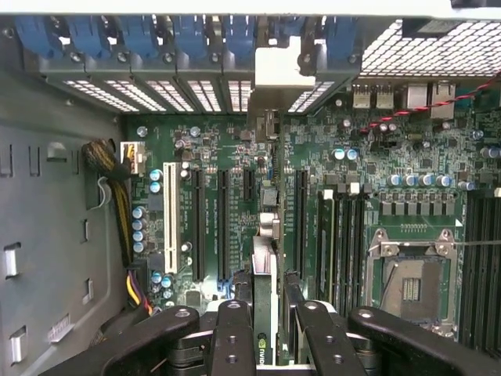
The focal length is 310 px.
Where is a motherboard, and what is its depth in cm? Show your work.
Location: (378, 196)
Endpoints: (133, 216), (467, 214)
Size in pixels = sqrt((467 - 133)^2 + (216 - 214)^2) = 334 px
Actual size: about 27.1 cm
Distance from the camera = focal length * actual size / size in pixels = 310 * 27.1 / 334 = 25.2 cm
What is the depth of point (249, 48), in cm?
12.6
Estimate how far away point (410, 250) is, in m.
0.251
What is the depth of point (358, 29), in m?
0.127
